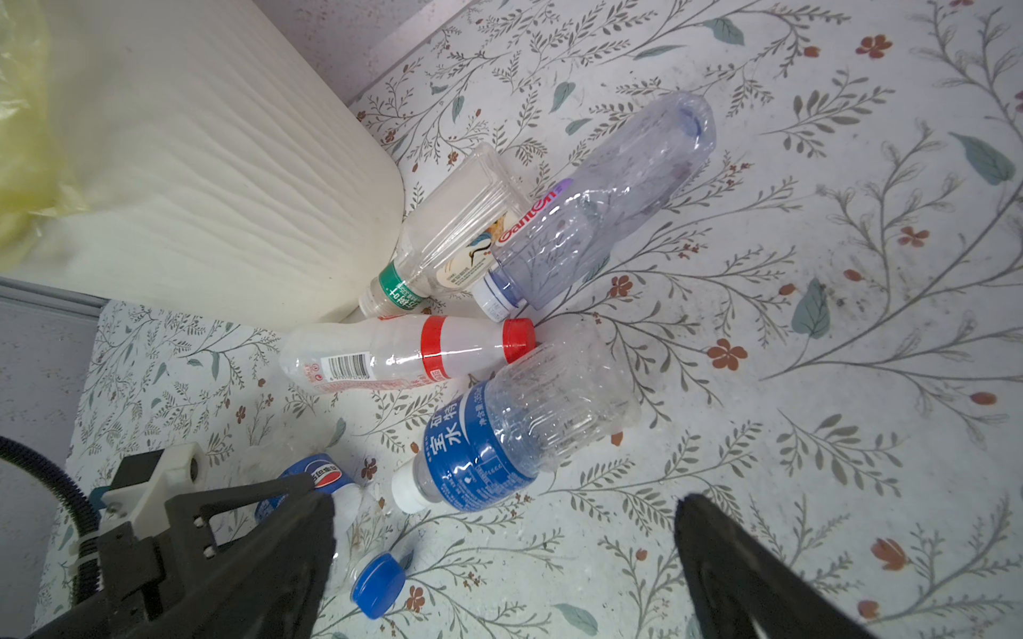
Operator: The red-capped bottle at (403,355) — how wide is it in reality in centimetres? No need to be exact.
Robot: 5 cm
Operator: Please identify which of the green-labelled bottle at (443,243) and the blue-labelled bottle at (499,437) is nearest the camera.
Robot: The blue-labelled bottle
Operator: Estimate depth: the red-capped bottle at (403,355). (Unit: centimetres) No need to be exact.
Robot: 25 cm
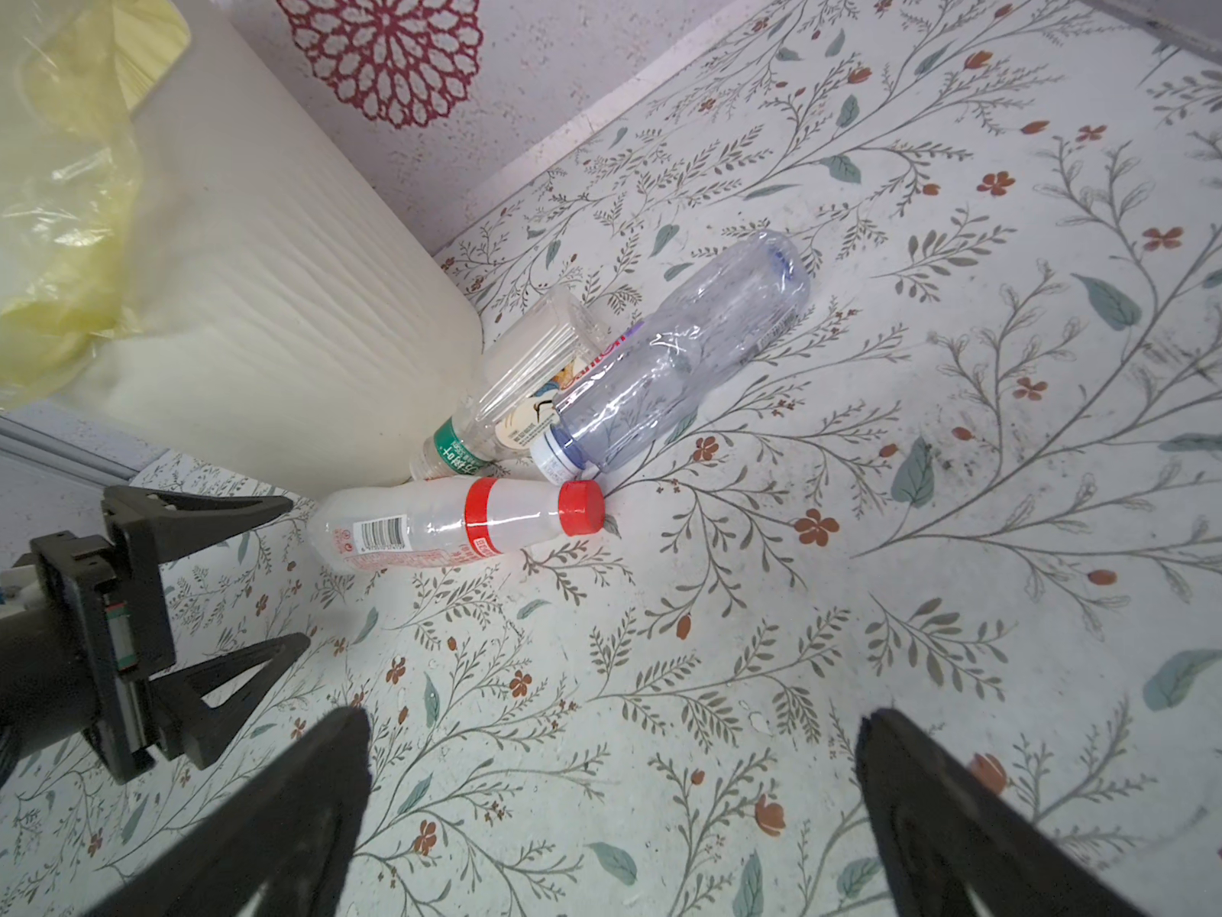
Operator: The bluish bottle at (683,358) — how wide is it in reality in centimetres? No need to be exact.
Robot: 6 cm
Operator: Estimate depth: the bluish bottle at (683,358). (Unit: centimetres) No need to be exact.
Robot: 28 cm
